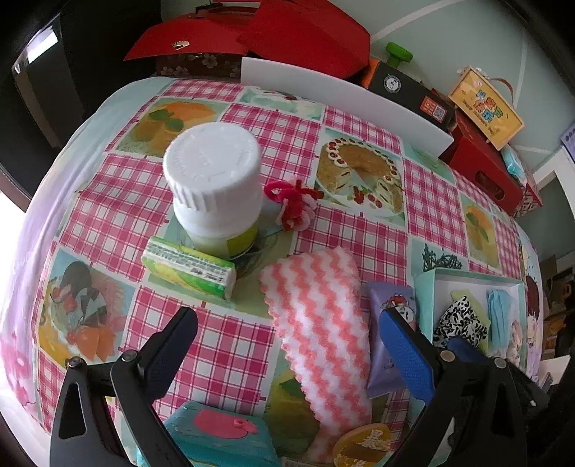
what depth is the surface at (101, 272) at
147 mm.
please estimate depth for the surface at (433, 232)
230 mm.
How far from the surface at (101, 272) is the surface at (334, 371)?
215 mm.
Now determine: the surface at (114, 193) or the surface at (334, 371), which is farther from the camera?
The surface at (114, 193).
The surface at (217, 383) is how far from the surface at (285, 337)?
67 mm.
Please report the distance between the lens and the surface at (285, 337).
161 mm.
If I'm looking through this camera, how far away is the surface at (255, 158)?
97 mm.
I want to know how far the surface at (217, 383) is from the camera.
143 mm.
